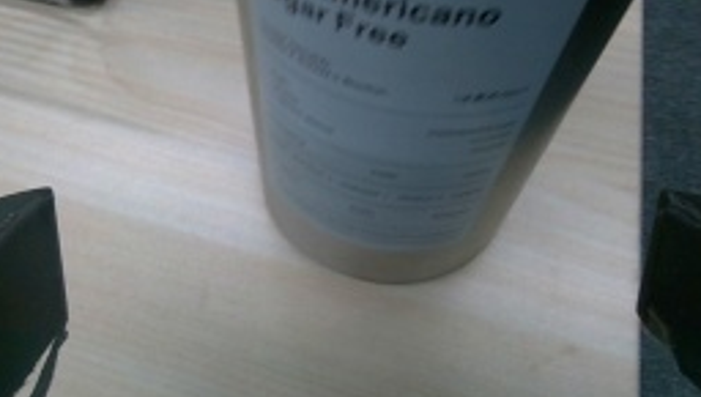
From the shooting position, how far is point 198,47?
0.24 metres

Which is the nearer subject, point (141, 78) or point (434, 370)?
point (434, 370)

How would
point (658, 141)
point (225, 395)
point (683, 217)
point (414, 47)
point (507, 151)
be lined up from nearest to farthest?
point (683, 217) < point (414, 47) < point (507, 151) < point (225, 395) < point (658, 141)

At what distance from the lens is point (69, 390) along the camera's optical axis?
6.84 inches

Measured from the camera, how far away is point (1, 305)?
0.07m

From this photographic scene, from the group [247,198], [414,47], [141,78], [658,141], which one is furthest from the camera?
[658,141]

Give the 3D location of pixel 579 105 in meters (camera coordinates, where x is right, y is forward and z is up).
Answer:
(0.088, 0.238, 0.036)

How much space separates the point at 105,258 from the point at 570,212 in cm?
16.0

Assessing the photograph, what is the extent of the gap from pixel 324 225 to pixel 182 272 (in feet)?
0.18

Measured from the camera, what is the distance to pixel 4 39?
0.24m

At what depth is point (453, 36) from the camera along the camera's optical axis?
0.10m

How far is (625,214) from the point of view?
21.4 centimetres

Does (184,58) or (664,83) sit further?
(664,83)

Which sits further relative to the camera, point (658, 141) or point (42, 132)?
point (658, 141)

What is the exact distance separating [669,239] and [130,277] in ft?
0.52

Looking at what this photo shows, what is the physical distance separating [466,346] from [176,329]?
0.09 meters

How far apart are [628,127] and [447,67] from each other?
0.502ft

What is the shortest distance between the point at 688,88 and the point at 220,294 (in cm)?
109.9

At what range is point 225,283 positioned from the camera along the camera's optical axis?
0.633 ft

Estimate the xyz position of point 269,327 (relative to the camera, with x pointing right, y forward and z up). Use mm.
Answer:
(-26, 187, -40)

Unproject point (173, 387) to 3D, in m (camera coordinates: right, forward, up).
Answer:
(-0.053, 0.176, -0.056)

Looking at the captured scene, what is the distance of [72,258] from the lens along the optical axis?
194mm

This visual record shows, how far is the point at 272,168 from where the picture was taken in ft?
0.55
